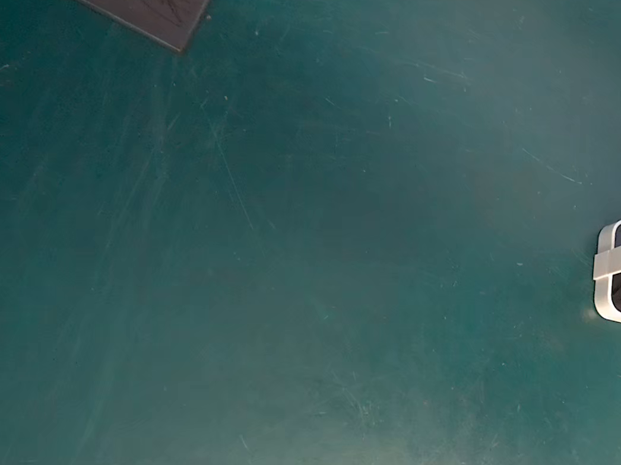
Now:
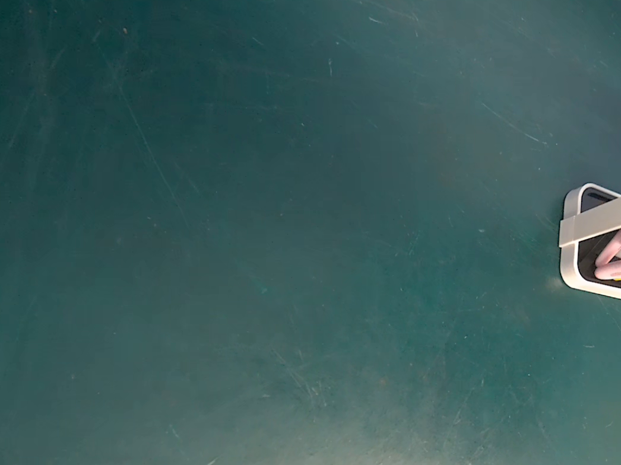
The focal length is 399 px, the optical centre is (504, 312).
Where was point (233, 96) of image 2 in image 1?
[308, 148]
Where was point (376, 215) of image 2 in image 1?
[424, 249]
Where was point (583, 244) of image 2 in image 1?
[617, 277]
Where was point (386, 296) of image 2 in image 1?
[431, 323]
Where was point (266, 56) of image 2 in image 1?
[337, 113]
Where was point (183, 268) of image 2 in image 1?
[259, 296]
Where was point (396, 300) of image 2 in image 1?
[440, 327]
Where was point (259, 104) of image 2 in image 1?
[329, 154]
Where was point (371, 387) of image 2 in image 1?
[416, 408]
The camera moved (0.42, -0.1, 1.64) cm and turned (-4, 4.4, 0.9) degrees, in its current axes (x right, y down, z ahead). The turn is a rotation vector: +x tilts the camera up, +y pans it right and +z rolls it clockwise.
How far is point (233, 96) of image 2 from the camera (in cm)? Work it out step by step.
Match in image 1: (308, 148)
Lens distortion: small, but non-square pixels can throw off triangulation
Depth ≈ 22.2 cm
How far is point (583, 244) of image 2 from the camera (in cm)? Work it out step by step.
Match in image 1: (617, 277)
Lens distortion: small
With the camera's turn undone = (617, 277) rotated by (4, -4.4, -0.9) degrees = (585, 248)
Shift in y = 248 − 244 = 4 px, too small to triangulate
Depth ≈ 31.5 cm
